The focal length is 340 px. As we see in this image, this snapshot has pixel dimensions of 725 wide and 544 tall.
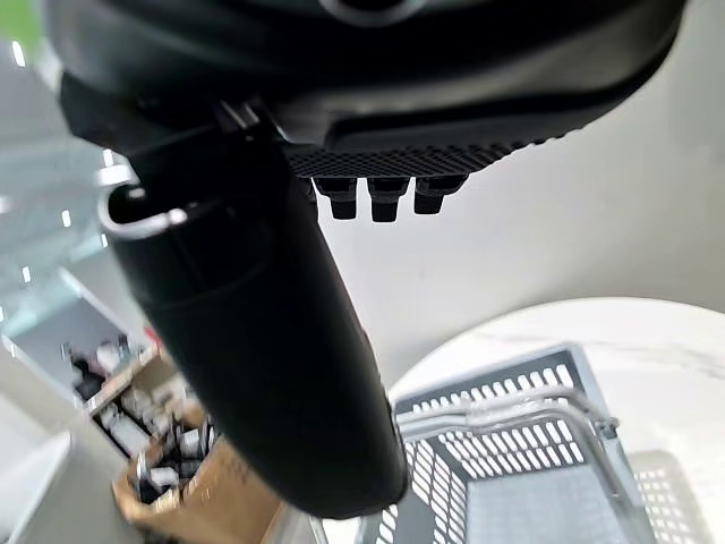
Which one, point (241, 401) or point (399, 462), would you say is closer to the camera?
point (241, 401)

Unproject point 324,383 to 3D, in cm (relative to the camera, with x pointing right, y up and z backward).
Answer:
(-0.7, -2.0, -6.7)

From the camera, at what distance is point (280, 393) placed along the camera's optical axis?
65mm

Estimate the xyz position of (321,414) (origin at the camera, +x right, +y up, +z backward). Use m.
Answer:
(-0.008, -0.027, -0.070)

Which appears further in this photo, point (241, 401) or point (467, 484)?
point (467, 484)

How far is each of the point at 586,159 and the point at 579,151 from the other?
19 millimetres

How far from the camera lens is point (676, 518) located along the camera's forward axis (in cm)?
36.4

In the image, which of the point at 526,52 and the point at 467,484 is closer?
the point at 526,52

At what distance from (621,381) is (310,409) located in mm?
625

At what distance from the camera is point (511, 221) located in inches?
26.85

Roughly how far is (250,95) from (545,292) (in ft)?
2.602

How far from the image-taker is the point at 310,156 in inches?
2.99

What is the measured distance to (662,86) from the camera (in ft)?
1.750

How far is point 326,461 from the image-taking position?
7.6 cm

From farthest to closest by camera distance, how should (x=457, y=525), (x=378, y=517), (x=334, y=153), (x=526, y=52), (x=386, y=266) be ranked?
(x=386, y=266), (x=457, y=525), (x=378, y=517), (x=334, y=153), (x=526, y=52)

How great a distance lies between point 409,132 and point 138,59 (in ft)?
0.133

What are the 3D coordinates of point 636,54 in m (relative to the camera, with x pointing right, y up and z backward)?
(0.039, 0.032, -0.048)

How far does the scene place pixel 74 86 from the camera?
0.049m

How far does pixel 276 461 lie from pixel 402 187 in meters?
0.091

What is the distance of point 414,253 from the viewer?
76.9 cm

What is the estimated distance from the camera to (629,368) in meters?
0.534

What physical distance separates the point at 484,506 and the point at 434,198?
1.663ft

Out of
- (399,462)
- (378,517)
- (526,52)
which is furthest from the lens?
(378,517)
